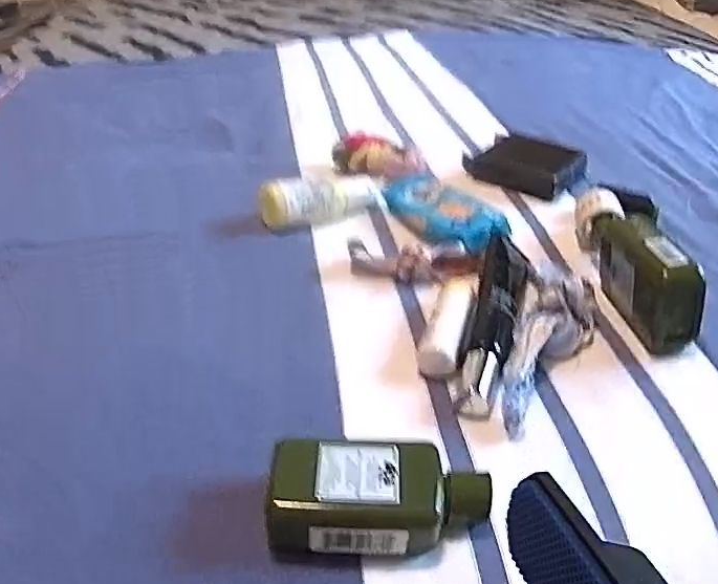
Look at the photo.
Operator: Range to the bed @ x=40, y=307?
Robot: It's 0.357 m away.
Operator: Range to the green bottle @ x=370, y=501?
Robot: It's 0.221 m away.
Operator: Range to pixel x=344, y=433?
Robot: It's 0.282 m away.
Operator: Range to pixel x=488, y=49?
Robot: It's 0.852 m away.
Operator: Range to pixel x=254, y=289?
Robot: It's 0.375 m away.
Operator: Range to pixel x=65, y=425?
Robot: It's 0.280 m away.
